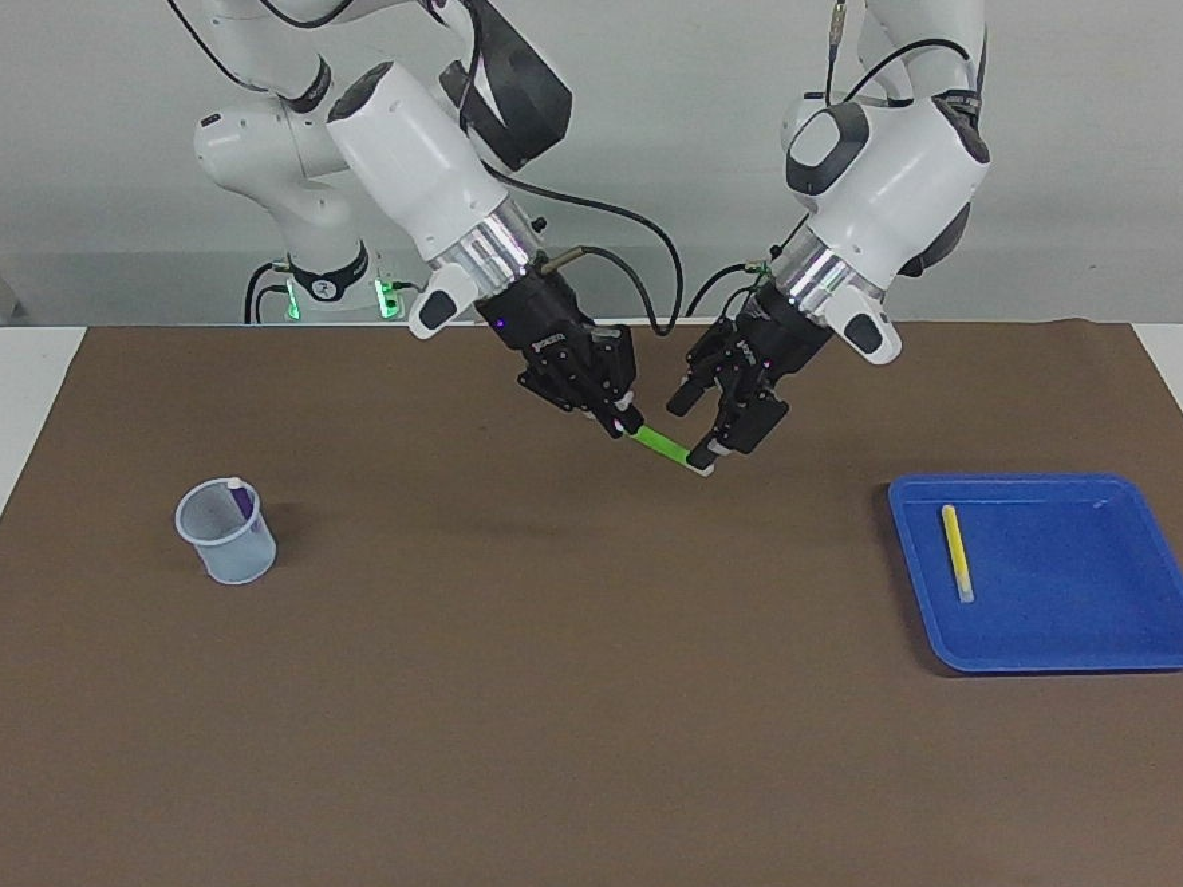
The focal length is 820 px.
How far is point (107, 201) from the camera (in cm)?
175.3
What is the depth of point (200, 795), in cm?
83.9
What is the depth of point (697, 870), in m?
0.81
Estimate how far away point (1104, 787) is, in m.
0.86
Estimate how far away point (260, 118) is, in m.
1.07
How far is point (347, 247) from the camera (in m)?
1.26
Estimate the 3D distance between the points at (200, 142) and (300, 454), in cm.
42.5
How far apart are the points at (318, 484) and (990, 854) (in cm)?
87.1
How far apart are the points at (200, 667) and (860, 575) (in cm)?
77.4
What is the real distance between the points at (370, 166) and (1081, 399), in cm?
103.8
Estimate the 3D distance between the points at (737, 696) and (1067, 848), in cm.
35.1
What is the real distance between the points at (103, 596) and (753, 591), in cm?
76.8
